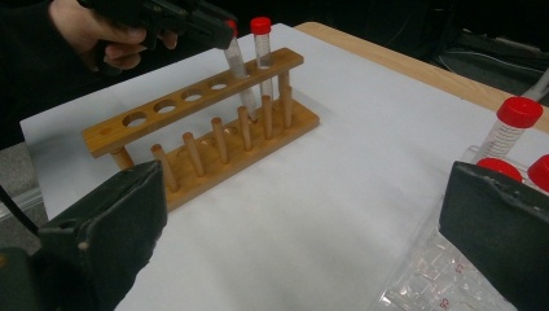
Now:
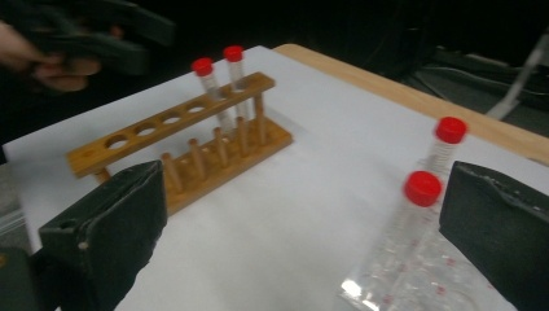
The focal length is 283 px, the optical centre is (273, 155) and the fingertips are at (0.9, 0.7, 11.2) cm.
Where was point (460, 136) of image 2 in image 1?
[533, 119]
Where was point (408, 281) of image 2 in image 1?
[465, 282]
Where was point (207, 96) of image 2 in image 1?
[231, 72]
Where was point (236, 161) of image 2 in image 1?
[260, 144]
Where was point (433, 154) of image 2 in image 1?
[490, 140]
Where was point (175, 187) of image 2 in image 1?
[196, 169]
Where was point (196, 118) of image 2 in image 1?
[219, 96]
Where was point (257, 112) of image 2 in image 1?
[281, 91]
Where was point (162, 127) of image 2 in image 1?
[183, 105]
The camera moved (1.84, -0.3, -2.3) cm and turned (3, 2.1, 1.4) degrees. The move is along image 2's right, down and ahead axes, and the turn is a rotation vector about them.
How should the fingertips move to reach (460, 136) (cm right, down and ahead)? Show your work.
Match in image 1: (533, 119)
Lens distortion: small
With the camera's turn undone = (533, 119) rotated by (-3, -2.1, -1.4) degrees = (512, 129)
Parallax in x = 512 - 460 = 52 px
Pixels from centre = 512 - 273 = 239 px
Depth = (focal length * move right - pixels from centre * move ahead) / parallax = (283 * 1.84 - 239 * (-2.3)) / 52 = (520.72 - (-549.7)) / 52 = 1070.42 / 52 = 20.6 cm
Right of the camera = (x - centre x) * depth / focal length = (460 - 273) * 20.6 / 283 = 13.6 cm
Down from the camera = (y - centre y) * depth / focal length = (136 - 155) * 20.6 / 283 = -1.4 cm
Offset = (right, down, depth) - fingertips = (13.6, -1.4, 20.6) - (0.9, 0.7, 11.2) = (12.7, -2.1, 9.4) cm
Between the fingers? no
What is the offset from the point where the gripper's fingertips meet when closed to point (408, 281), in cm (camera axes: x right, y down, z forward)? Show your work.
Match in image 1: (465, 282)
Lens distortion: small
With the camera's turn undone = (465, 282) rotated by (-3, -2.1, -1.4) degrees = (458, 292)
Parallax in x = 458 - 408 = 50 px
Pixels from centre = 458 - 273 = 185 px
Depth = (focal length * move right - pixels from centre * move ahead) / parallax = (283 * 1.84 - 185 * (-2.3)) / 50 = (520.72 - (-425.5)) / 50 = 946.22 / 50 = 18.9 cm
Right of the camera ≈ 9.1 cm
Down from the camera ≈ 8.6 cm
Offset = (right, down, depth) - fingertips = (9.1, 8.6, 18.9) - (0.9, 0.7, 11.2) = (8.2, 7.9, 7.7) cm
Between the fingers? no
